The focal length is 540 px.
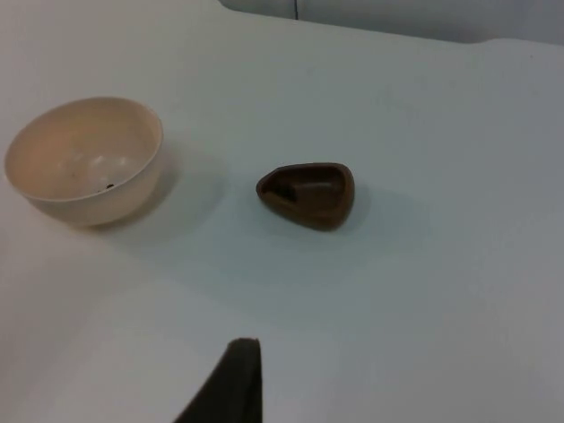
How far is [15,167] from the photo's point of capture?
0.51 m

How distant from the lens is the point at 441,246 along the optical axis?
0.49m

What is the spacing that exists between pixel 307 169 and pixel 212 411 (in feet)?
1.49

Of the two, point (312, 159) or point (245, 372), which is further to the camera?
point (312, 159)

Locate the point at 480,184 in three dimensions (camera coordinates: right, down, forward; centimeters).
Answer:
(19.3, -2.7, 53.7)

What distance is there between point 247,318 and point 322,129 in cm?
25.3

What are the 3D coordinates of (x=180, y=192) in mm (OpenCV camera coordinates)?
(-103, -20, 558)

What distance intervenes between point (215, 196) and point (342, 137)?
6.15 inches

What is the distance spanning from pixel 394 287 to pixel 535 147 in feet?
0.77

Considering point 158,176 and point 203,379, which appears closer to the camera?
point 203,379

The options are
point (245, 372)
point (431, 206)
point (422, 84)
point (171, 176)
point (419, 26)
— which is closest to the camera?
point (245, 372)

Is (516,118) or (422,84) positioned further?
(422,84)

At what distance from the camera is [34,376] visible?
0.43 meters

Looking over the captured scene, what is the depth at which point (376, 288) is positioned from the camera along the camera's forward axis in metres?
0.46

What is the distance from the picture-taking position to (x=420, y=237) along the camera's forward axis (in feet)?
1.63

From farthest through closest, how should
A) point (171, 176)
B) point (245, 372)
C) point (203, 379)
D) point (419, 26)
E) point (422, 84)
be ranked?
1. point (419, 26)
2. point (422, 84)
3. point (171, 176)
4. point (203, 379)
5. point (245, 372)

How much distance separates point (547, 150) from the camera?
0.56 metres

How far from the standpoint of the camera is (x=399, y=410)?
1.278 ft

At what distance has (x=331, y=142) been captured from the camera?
59.5 centimetres

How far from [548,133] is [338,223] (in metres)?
0.26

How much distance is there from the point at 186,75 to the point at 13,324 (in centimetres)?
37.2

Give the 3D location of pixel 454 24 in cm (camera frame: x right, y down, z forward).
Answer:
(22.4, -24.3, 72.6)

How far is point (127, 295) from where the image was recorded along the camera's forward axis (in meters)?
0.47
